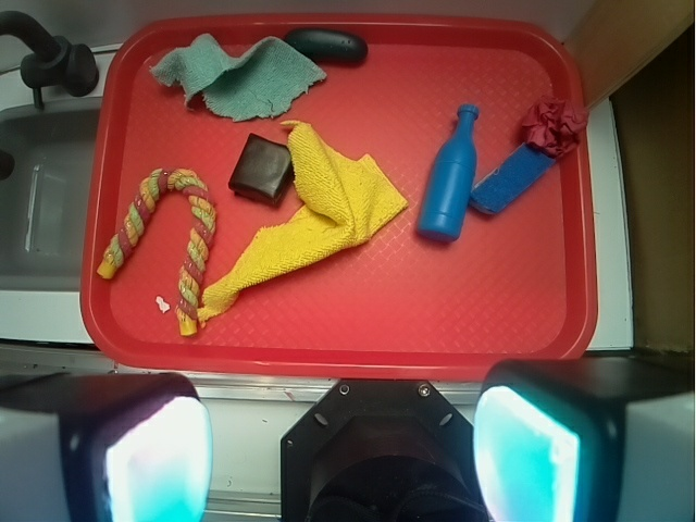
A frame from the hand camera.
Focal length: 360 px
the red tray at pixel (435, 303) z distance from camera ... 29.2cm
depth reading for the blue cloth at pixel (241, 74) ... 30.8cm
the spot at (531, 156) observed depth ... 28.2cm
